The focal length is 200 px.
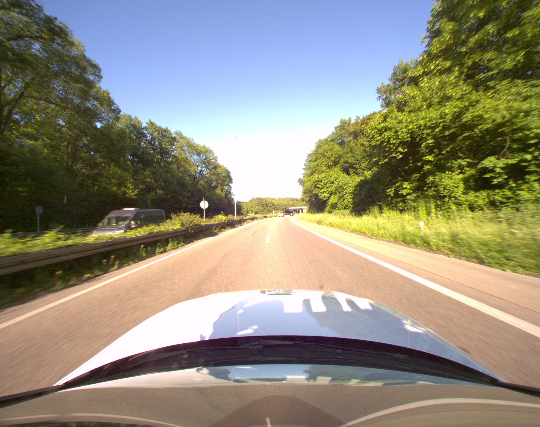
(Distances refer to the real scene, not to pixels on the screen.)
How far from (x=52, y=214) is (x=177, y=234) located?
20.7m

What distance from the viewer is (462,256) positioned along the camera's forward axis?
674cm

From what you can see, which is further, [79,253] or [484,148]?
[484,148]

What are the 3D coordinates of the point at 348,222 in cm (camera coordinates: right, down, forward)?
(675, 92, 1824)

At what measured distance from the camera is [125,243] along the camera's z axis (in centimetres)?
670

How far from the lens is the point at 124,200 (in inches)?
1279

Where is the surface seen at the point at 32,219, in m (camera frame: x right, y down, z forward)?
(-22.75, 0.65, 19.03)

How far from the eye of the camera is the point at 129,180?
33.4m

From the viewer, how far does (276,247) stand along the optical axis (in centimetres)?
922

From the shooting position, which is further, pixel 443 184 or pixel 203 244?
pixel 443 184

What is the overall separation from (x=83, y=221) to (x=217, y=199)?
146 ft

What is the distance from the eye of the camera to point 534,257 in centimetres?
511

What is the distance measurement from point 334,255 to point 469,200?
30.2ft

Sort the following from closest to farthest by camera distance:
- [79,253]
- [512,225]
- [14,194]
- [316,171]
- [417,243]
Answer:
[79,253]
[512,225]
[417,243]
[14,194]
[316,171]

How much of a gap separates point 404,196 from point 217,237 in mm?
15532

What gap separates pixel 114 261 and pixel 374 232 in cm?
1298

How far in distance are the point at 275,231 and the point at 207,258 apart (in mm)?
11458

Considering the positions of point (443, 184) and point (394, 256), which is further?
point (443, 184)

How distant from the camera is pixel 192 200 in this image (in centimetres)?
4741

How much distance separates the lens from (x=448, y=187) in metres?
11.6

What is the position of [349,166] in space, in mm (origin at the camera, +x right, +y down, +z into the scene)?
(12867, -7661, 34447)

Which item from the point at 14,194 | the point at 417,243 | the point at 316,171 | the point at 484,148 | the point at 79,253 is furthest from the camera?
the point at 316,171

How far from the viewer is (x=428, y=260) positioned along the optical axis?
6389 mm
